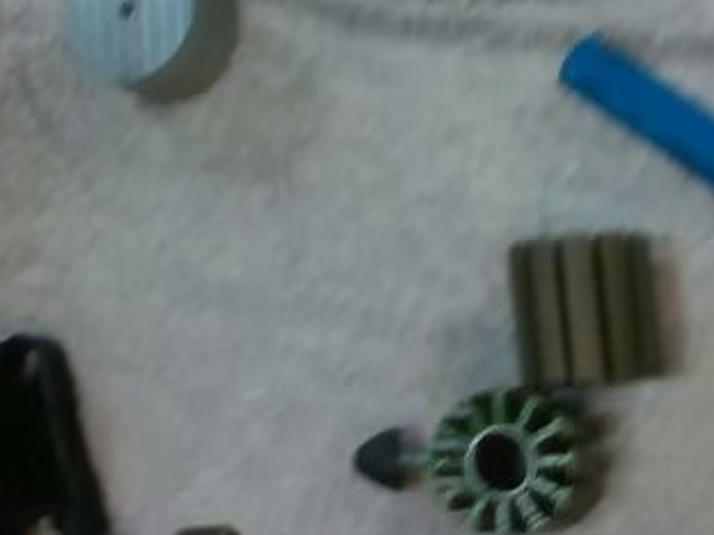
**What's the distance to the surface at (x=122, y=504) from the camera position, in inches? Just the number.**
17.9

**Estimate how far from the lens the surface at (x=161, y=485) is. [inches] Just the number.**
17.7

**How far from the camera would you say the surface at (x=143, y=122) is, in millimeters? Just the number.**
471

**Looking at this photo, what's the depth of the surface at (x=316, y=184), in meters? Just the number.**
0.444

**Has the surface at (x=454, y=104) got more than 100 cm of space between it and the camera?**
no

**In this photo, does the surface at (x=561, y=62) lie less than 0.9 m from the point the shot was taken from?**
yes

